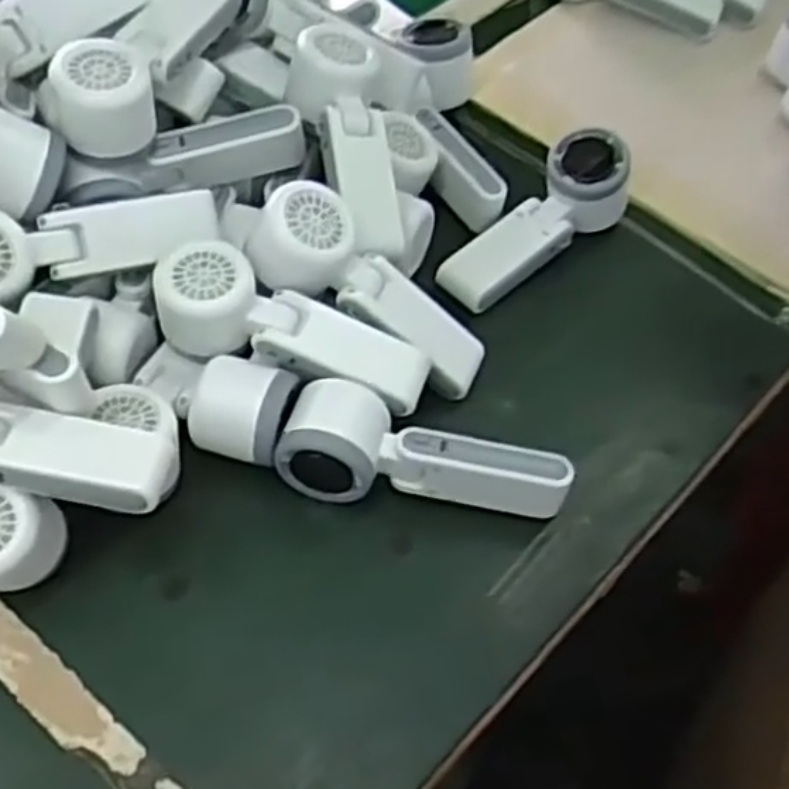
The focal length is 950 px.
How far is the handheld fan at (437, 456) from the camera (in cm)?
54.9
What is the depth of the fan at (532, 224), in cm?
67.6
